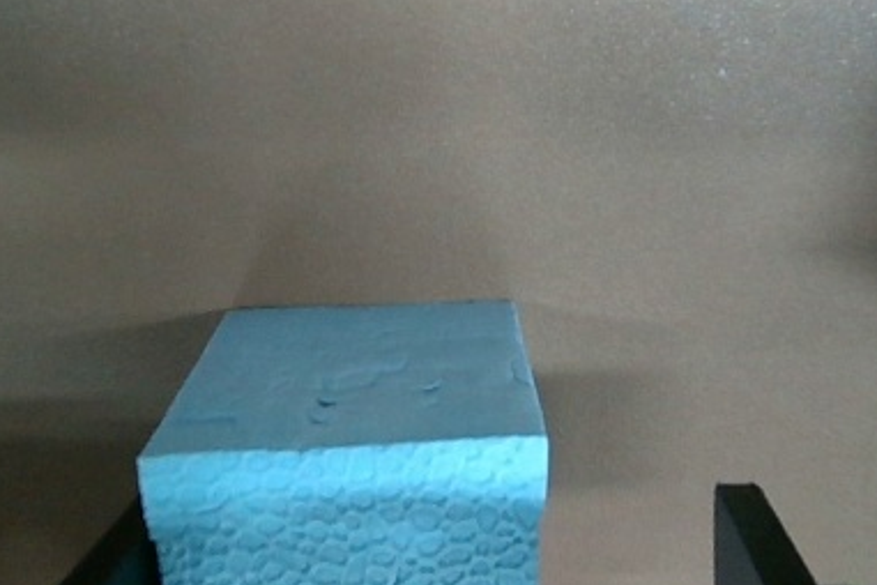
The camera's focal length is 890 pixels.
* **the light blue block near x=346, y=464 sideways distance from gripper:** Left 13 millimeters
